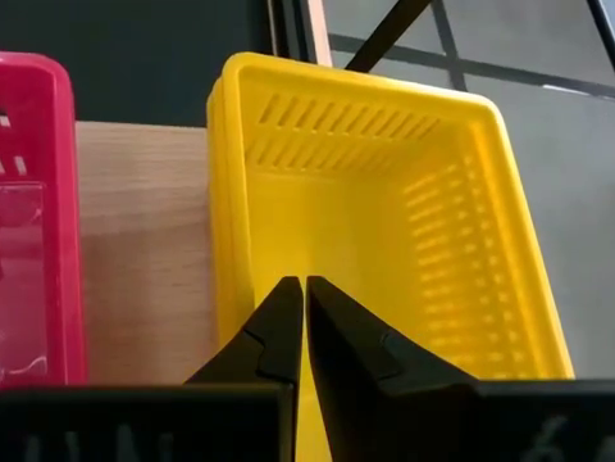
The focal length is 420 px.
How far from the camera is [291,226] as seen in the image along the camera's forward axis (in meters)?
0.197

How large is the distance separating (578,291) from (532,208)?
0.350 meters

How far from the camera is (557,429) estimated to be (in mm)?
36

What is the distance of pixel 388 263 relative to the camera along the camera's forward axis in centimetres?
21.4

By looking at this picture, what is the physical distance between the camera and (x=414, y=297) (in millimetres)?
214

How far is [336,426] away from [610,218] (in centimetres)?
217.4

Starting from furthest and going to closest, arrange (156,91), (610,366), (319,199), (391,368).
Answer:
(610,366) → (156,91) → (319,199) → (391,368)

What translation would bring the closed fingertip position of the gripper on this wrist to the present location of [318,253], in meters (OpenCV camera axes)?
(0.004, -0.008, 0.089)

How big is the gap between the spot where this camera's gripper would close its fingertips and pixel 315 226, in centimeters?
9.5

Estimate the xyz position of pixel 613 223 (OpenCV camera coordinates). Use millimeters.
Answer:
(1271, -30, 1849)

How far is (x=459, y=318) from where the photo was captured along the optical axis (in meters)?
0.201

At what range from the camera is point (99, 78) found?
24.8cm

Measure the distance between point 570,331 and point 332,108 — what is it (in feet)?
5.688

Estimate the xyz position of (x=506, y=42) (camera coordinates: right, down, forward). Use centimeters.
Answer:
(88.9, -84.4, 194.1)

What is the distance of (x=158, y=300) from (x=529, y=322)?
16.6cm

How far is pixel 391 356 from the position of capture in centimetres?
6.6

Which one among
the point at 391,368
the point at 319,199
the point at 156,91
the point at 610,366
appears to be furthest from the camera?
the point at 610,366

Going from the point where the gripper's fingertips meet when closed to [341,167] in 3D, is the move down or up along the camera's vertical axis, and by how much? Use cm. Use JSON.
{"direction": "up", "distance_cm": 5.0}

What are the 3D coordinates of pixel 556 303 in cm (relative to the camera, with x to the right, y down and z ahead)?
(90.2, 26.3, 159.4)

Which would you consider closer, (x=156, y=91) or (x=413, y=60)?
(x=156, y=91)

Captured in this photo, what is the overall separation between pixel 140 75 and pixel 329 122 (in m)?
0.154

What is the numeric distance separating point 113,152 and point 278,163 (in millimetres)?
92

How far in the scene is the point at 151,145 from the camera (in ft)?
0.736

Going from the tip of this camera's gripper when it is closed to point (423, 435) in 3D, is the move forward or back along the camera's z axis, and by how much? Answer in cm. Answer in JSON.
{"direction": "back", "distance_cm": 6.4}

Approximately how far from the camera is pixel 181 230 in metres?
0.216

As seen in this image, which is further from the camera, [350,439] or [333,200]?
[333,200]

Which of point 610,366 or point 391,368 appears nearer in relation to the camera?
point 391,368
